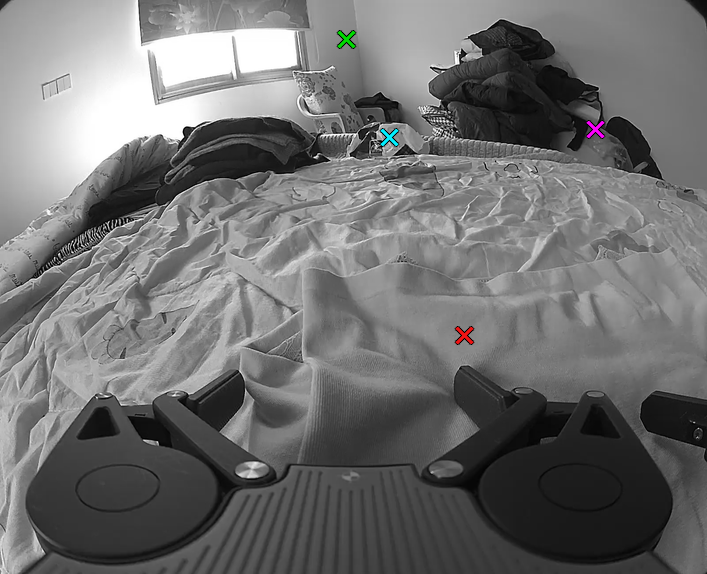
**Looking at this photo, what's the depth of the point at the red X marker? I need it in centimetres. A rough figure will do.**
17

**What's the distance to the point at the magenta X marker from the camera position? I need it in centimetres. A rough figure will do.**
113

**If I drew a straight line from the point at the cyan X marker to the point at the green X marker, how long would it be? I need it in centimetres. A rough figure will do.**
226

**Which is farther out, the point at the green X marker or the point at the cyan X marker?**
point at the green X marker

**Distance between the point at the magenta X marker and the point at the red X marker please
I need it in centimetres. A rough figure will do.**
170

